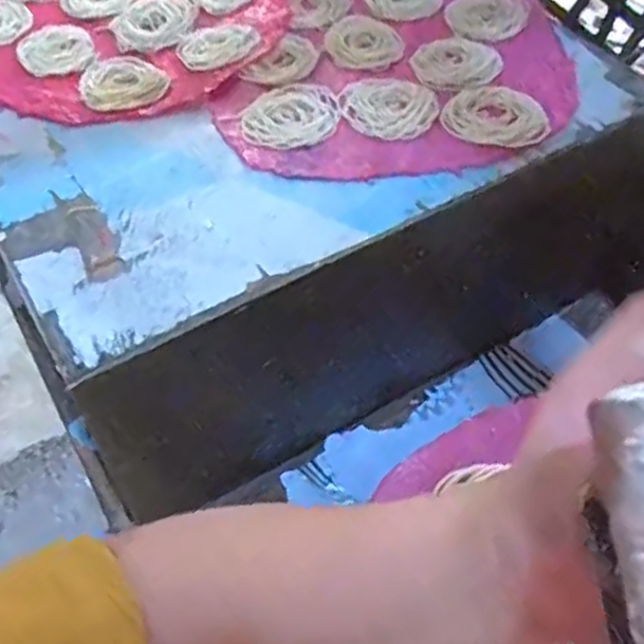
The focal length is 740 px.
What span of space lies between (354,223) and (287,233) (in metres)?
0.048

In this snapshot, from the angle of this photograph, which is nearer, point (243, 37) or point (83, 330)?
point (83, 330)

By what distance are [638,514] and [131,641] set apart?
0.191m

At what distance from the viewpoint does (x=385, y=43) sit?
25.79 inches

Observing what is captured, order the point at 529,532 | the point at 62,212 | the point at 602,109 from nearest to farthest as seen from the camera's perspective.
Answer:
1. the point at 529,532
2. the point at 62,212
3. the point at 602,109

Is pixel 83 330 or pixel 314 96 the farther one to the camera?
pixel 314 96

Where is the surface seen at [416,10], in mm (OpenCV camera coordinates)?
(87, -289, 684)

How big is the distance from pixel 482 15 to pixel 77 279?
1.446 ft

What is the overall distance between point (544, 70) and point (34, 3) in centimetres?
47.9

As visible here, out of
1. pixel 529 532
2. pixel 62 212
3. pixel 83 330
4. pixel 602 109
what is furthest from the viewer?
pixel 602 109

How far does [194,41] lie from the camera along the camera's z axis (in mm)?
654

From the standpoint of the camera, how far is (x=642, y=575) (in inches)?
6.56

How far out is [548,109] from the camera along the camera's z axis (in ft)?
1.949

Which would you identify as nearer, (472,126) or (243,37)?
(472,126)

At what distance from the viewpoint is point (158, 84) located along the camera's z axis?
62.0 cm

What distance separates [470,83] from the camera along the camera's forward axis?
24.24 inches

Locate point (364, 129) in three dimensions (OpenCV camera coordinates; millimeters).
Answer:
(33, -151, 578)

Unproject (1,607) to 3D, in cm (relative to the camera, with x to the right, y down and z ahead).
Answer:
(-11.5, 10.2, 26.2)

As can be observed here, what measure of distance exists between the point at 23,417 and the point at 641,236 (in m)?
1.204

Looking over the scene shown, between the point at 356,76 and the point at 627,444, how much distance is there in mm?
515

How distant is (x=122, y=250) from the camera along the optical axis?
0.503m

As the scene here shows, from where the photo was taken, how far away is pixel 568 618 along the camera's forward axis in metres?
0.232

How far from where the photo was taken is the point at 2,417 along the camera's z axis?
4.661ft
